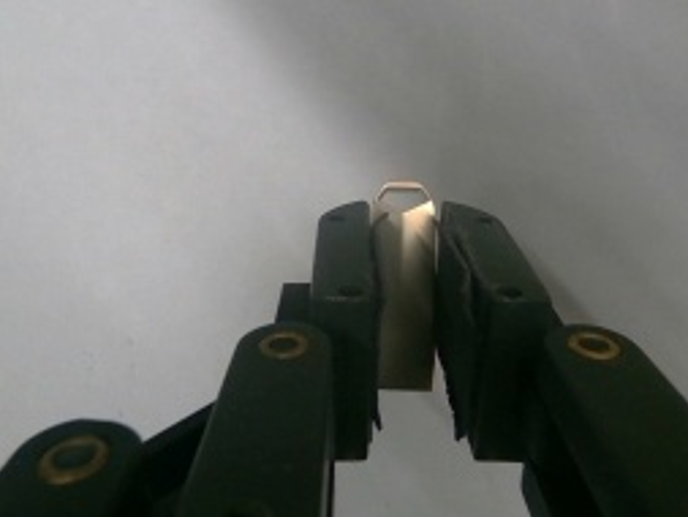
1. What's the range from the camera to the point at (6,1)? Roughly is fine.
Around 15 cm
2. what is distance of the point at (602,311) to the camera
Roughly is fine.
Around 13 cm
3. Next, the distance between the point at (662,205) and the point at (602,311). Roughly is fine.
Around 3 cm
